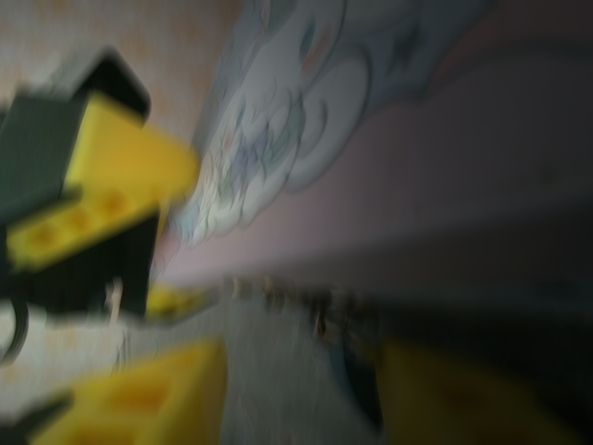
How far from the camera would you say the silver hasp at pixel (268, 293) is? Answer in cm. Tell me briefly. Around 7.6 cm.
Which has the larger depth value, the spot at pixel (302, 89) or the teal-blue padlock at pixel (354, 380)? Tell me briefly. I think the teal-blue padlock at pixel (354, 380).
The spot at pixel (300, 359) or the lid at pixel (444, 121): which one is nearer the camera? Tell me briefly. The lid at pixel (444, 121) is closest.
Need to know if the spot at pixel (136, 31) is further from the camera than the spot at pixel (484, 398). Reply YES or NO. YES
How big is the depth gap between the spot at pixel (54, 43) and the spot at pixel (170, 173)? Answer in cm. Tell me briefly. The spot at pixel (54, 43) is farther by 43.8 cm.
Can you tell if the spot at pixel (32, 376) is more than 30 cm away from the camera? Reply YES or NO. YES
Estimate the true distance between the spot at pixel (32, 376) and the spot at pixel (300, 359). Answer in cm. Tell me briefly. ~63.7 cm
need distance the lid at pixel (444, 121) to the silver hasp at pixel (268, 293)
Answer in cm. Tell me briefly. Around 5.5 cm, point to point.
